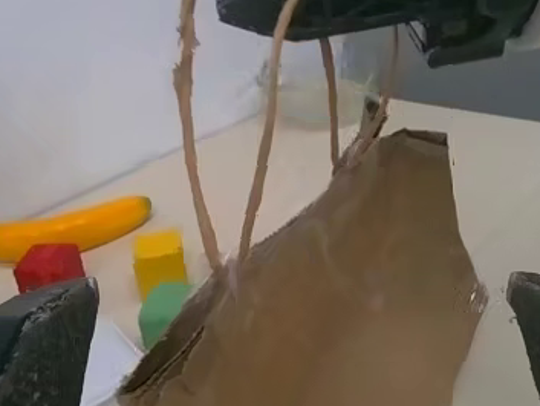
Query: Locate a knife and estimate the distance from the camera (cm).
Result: Knife not visible
Query: Is it point (286, 29) or point (329, 236) that's closer to the camera?
Result: point (286, 29)
